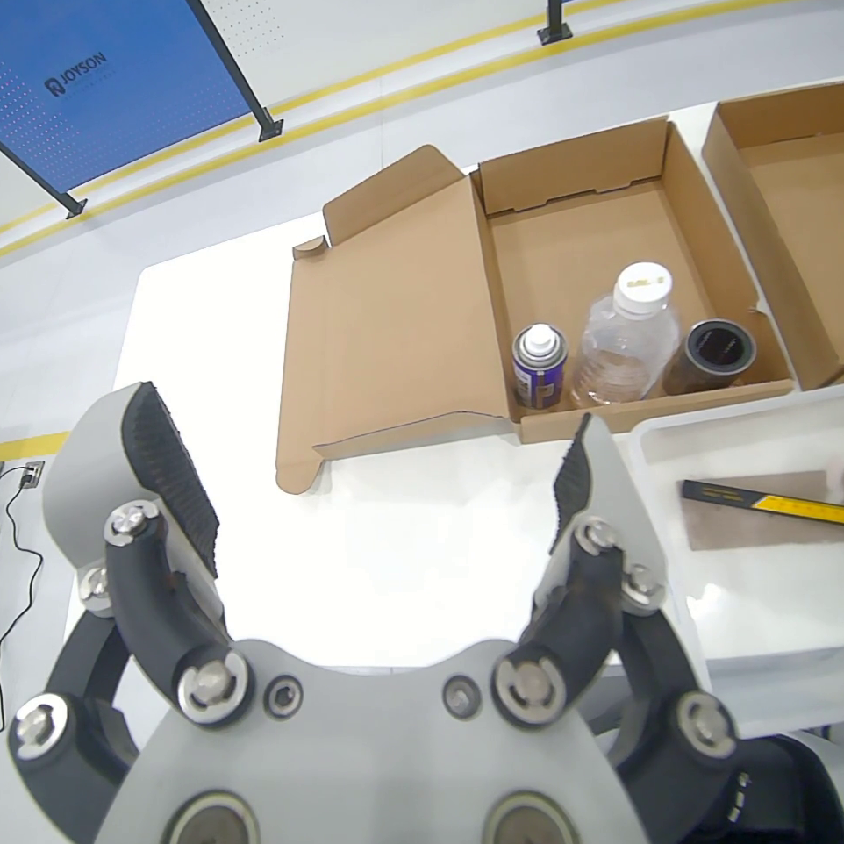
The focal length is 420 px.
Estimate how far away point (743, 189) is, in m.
0.393
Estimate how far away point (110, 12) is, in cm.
174.7
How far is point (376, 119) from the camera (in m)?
2.021
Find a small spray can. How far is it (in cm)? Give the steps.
Location: (540, 350)
Endpoints: (514, 366), (564, 366)
Size in the image = 564 − 514 = 50 px
Physical size ≈ 4.1 cm
Distance from the camera = focal length × physical size ÷ size in the image = 420 × 4.1 ÷ 50 = 34.4 cm
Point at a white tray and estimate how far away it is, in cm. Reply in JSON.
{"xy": [804, 633], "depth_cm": 29.5}
